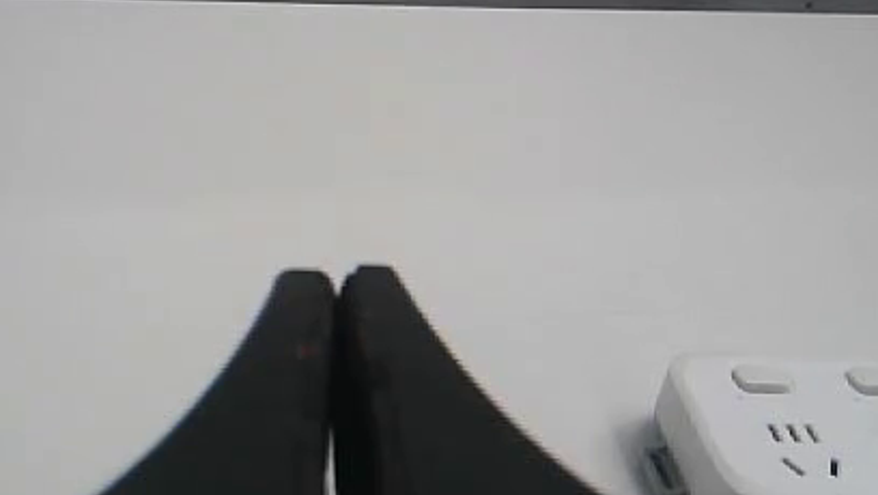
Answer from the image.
**Please find the distance between the power strip and the gripper's fingertips. Reply in plain English.**
0.273 meters away.

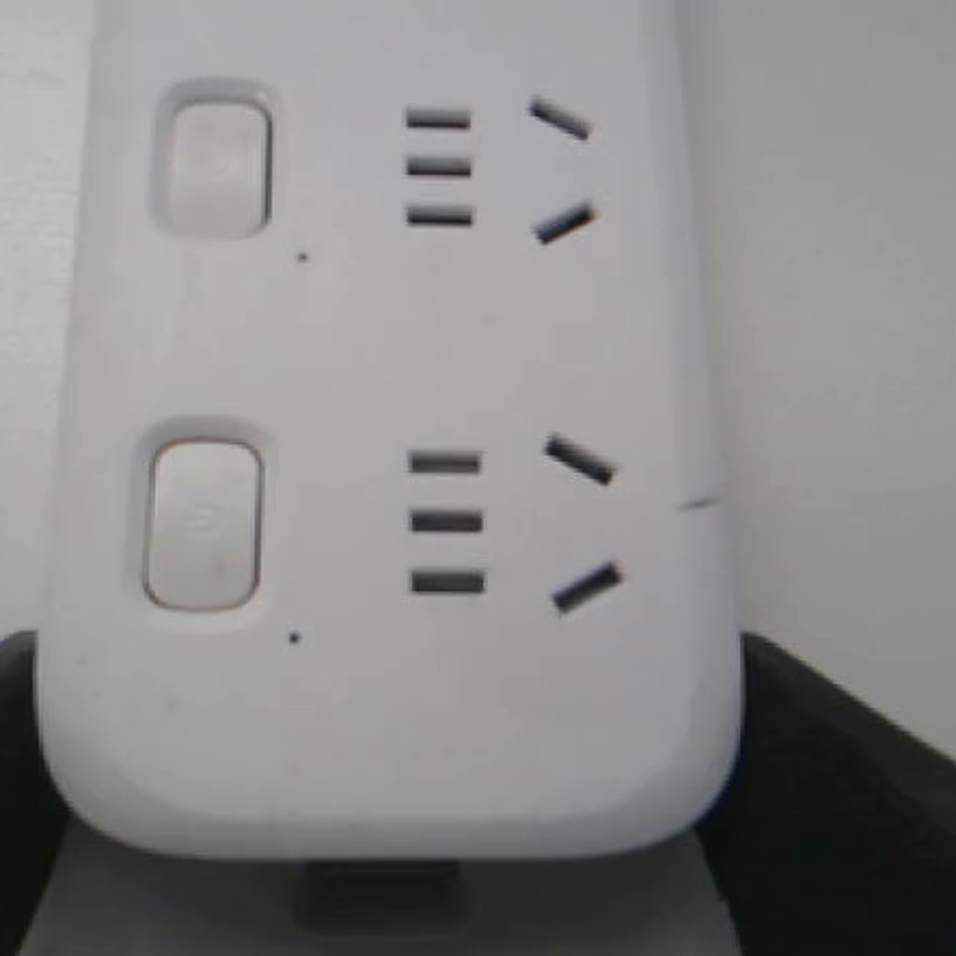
**Please find the distance between the power strip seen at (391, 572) and the gripper's fingertips. Reply in plain English.**
0.025 meters away.

